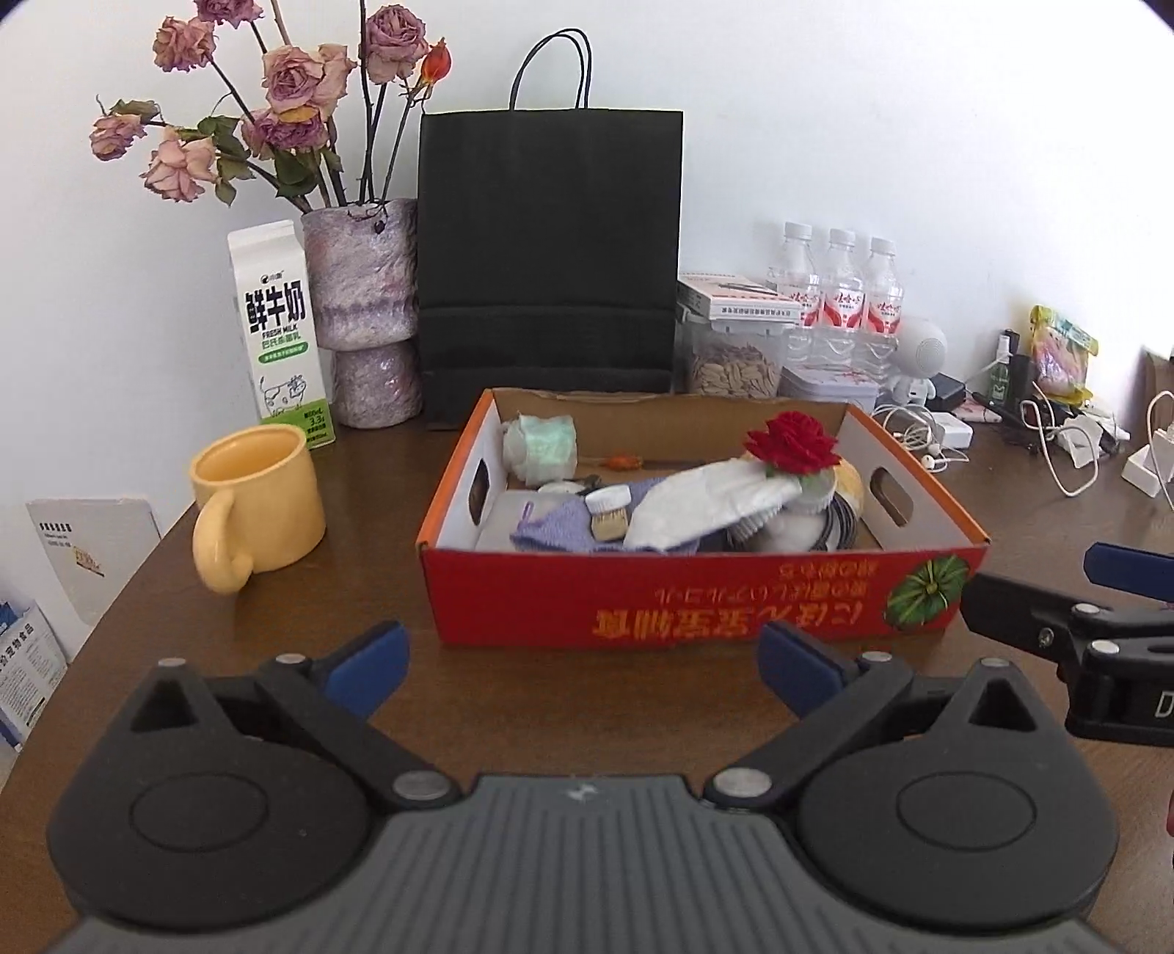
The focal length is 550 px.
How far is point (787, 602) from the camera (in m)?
0.278
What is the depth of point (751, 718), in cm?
25.4
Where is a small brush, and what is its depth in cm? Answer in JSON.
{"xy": [609, 511], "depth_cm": 34.1}
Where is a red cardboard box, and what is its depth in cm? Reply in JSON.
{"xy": [660, 597], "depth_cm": 27.3}
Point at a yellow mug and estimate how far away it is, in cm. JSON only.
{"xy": [252, 508], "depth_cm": 31.9}
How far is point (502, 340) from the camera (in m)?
0.529
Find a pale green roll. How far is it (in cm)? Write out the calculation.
Pixel: (542, 440)
Edges: (502, 451), (577, 451)
Size in pixels = 577 − 502 = 75 px
Actual size ≈ 6.1 cm
Distance from the camera = focal length × actual size ÷ size in pixels = 550 × 6.1 ÷ 75 = 44.7 cm
